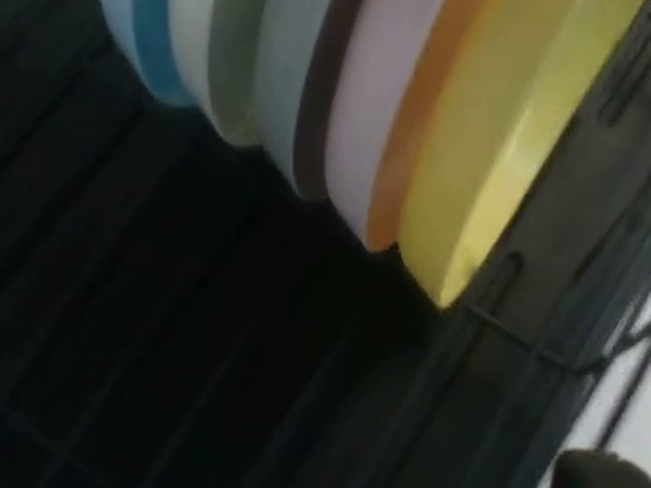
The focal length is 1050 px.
**Has the surface at (95, 429) got more than 20 centimetres of space between it and the camera? Reply YES or NO.**
YES

**Find the depth of the surface at (41, 61). I need it in cm.**
About 42.6 centimetres

**Where along the depth axis is the surface at (95, 197), counting from the camera? I need it in cm.**
About 40.5 centimetres

**Distance of the surface at (95, 197) relative to the surface at (28, 309)? I need it in cm.**
About 5.1 centimetres

**what depth is the surface at (93, 234) at
I need it in cm.**
About 39.9 centimetres

**depth from camera for the surface at (28, 309)
I need it in cm.**
About 38.7 centimetres

**the depth at the surface at (445, 431)? I need it in cm.**
About 37.3 centimetres

